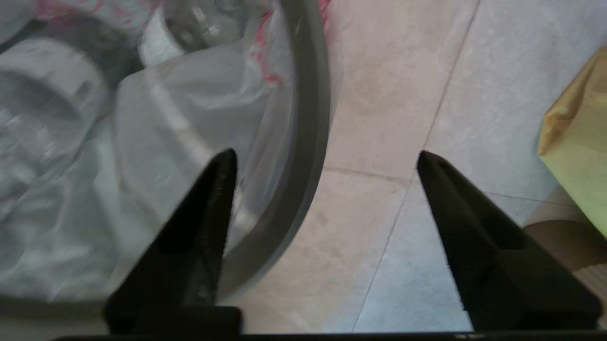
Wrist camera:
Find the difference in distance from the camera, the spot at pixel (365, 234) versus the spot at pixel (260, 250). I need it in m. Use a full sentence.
The additional distance from the camera to the spot at pixel (365, 234), beyond the spot at pixel (260, 250), is 0.341 meters.
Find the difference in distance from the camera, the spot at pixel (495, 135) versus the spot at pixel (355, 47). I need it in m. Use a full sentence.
The additional distance from the camera to the spot at pixel (495, 135), beyond the spot at pixel (355, 47), is 0.062 meters.
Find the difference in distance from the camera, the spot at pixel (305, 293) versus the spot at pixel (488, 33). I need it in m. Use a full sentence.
The additional distance from the camera to the spot at pixel (305, 293), beyond the spot at pixel (488, 33), is 0.190 meters.
